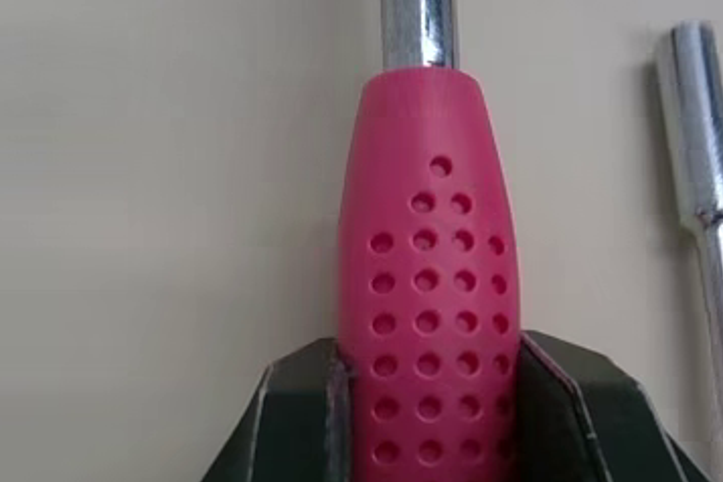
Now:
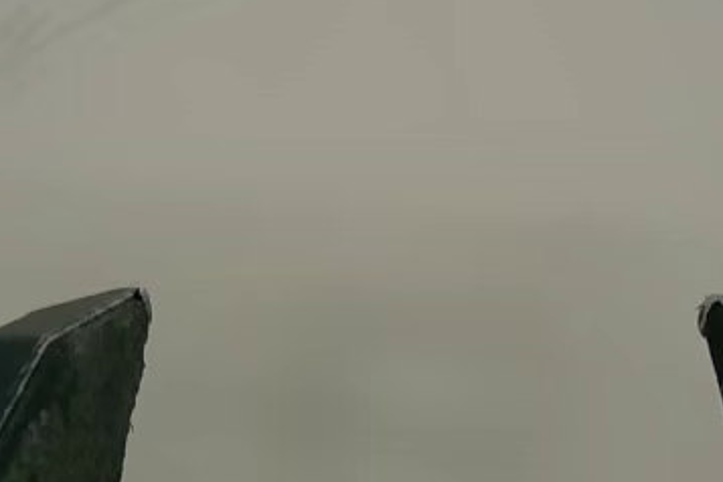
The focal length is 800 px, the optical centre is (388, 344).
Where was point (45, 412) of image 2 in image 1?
on the gripper
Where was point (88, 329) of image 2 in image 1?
on the gripper
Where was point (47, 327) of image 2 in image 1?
on the gripper
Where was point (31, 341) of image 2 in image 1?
on the gripper
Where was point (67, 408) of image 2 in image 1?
on the gripper
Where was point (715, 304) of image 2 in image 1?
on the gripper
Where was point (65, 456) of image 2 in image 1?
on the gripper
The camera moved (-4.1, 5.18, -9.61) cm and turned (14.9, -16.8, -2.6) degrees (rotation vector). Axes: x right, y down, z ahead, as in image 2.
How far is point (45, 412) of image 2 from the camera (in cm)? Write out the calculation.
Same point in image 1: it moves with the camera, so can't triangulate
Depth: about 6.8 cm
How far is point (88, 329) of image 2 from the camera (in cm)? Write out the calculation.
Same point in image 1: it moves with the camera, so can't triangulate
Depth: about 7.8 cm
